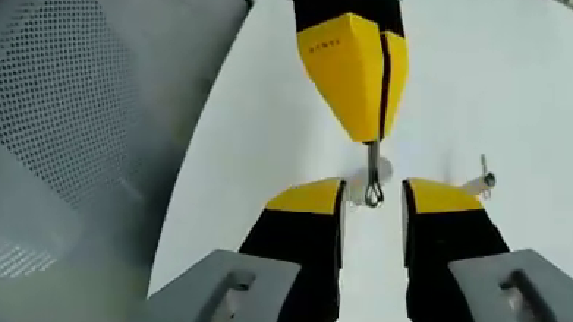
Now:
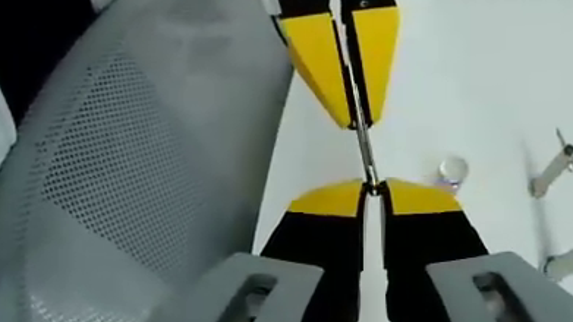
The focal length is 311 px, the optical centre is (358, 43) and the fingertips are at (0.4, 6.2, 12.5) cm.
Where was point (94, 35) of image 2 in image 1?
out of view
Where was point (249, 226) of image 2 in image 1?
[172, 164]
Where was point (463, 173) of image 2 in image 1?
[388, 174]
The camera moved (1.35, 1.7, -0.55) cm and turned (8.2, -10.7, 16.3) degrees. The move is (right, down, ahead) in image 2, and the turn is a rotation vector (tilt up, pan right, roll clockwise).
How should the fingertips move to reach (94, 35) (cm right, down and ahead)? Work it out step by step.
Same point in image 1: out of view, so can't triangulate
Depth by eye ~ 16.6 cm
Right of the camera ~ -19.2 cm
Down from the camera ~ -0.6 cm
Offset = (right, down, depth) - fingertips = (-19.2, -0.6, 16.6) - (0.4, 6.2, 12.5) = (-19.6, -6.8, 4.1) cm
If I closed now, would that point be between the fingertips? no
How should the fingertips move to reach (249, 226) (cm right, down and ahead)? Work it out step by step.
Same point in image 1: (172, 164)
Lens distortion: too large to triangulate
Depth by eye ~ 23.3 cm
Right of the camera ~ -9.7 cm
Down from the camera ~ 16.4 cm
Offset = (right, down, depth) - fingertips = (-9.7, 16.4, 23.3) - (0.4, 6.2, 12.5) = (-10.1, 10.2, 10.8) cm
If I closed now, would that point be between the fingertips? no
